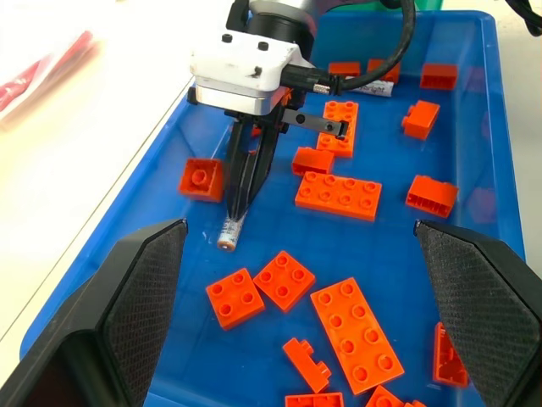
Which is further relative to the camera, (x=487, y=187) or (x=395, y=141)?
(x=395, y=141)

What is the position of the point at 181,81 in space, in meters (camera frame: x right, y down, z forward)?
(-0.104, -0.148, 0.394)

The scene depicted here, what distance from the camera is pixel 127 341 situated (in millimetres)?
63

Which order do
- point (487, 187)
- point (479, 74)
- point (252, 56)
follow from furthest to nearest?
point (479, 74), point (487, 187), point (252, 56)

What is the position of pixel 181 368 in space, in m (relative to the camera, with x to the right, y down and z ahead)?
(-0.054, 0.100, 0.204)

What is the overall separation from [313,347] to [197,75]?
6.49 inches

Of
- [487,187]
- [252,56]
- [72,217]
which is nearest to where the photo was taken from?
[252,56]

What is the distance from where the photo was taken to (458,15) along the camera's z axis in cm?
28.4

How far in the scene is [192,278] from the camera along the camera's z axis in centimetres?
23.6

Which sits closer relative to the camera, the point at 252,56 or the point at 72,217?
the point at 252,56

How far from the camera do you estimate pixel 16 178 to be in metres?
0.335

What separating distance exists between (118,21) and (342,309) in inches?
21.55

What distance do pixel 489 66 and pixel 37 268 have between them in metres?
0.383

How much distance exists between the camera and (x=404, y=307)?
8.02 inches

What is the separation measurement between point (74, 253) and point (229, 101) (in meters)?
0.194

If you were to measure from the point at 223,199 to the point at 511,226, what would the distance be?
190 mm

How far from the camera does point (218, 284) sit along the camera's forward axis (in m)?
0.219

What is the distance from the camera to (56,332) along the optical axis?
0.056 metres

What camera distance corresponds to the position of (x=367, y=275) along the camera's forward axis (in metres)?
0.219

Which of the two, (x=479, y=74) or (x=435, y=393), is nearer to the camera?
(x=435, y=393)

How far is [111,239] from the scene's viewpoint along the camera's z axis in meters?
0.204

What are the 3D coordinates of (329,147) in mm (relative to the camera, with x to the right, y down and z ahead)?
(50, -49, 277)

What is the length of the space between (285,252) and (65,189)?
0.226m
